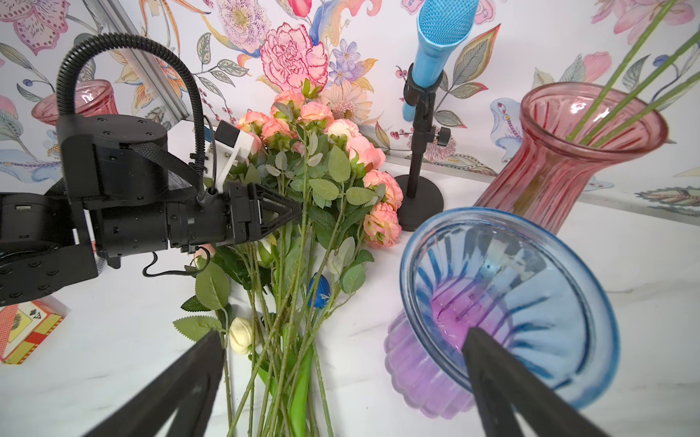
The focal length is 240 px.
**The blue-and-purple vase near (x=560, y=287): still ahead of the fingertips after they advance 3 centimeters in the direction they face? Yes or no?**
yes

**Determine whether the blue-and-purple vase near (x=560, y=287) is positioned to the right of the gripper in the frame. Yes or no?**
yes

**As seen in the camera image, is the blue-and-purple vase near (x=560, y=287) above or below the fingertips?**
above

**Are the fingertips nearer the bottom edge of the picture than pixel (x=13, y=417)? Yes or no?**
no

